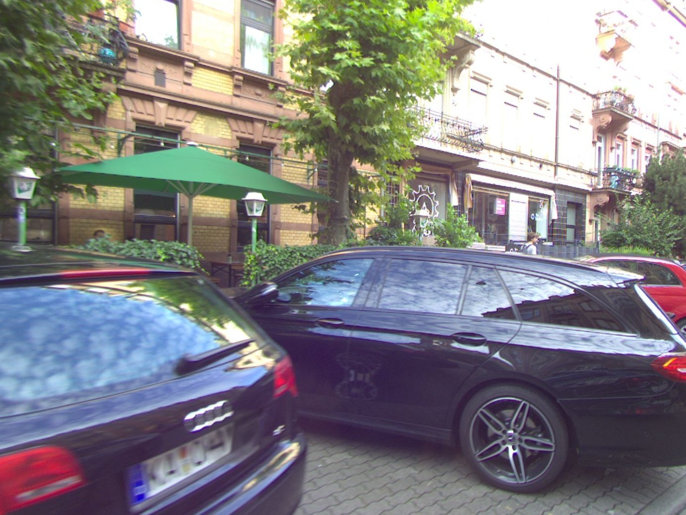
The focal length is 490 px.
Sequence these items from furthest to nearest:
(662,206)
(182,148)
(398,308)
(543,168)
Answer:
1. (662,206)
2. (543,168)
3. (182,148)
4. (398,308)

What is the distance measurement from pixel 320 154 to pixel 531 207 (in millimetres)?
14694

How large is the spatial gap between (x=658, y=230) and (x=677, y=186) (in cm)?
236

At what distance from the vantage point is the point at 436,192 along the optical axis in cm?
1700

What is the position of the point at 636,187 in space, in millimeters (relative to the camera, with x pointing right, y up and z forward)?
(16237, 3740, 26159)

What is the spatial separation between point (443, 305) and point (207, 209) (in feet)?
27.1

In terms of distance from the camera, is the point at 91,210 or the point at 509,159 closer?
the point at 91,210

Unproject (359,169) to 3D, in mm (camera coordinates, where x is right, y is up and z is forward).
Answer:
(447, 2256, 13156)

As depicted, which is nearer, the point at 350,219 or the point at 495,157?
the point at 350,219

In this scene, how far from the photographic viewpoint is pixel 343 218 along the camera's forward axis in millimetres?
10463

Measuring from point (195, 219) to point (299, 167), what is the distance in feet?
10.4

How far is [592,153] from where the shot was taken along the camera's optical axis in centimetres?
2283

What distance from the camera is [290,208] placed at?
1311 centimetres

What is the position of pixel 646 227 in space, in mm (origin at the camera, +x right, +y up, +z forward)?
(13468, 1300, 20973)

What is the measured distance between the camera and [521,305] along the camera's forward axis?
3.18 meters

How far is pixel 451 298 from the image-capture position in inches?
186

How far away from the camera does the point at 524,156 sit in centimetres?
1952

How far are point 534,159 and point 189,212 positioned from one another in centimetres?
1526

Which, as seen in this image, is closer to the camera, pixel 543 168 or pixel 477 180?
pixel 477 180

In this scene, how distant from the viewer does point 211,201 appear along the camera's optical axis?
1183 cm

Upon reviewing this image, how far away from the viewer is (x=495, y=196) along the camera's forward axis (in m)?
21.2

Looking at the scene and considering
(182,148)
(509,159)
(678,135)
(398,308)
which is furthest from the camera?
(678,135)

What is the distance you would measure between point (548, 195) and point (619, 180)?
5.88 m
